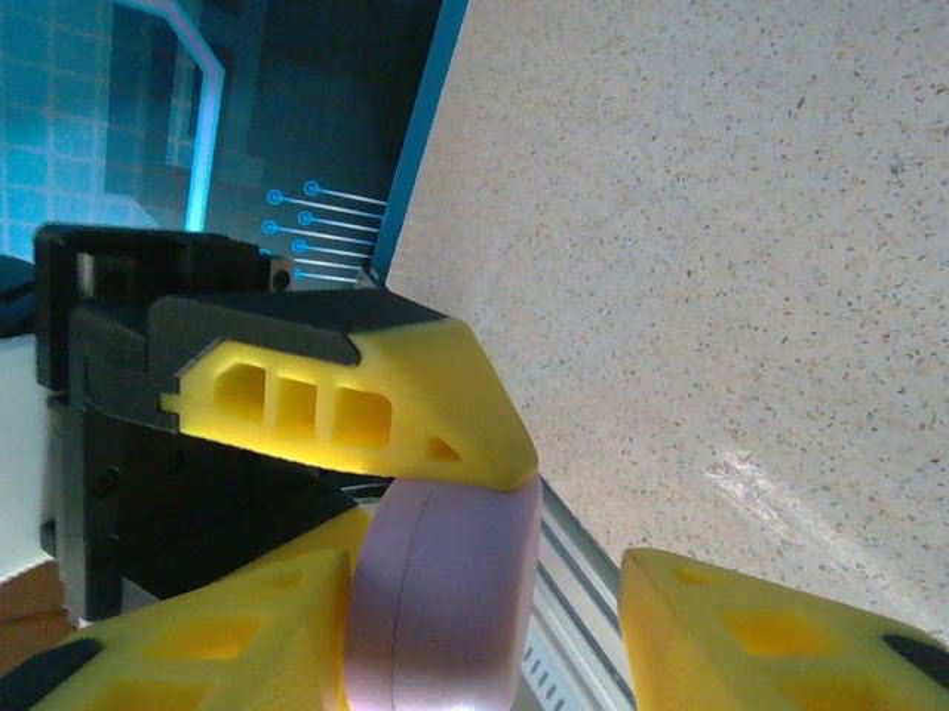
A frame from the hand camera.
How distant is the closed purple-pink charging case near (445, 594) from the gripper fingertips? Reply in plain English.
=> Right now, the closed purple-pink charging case near (445, 594) is 1 centimeter from the gripper tips.
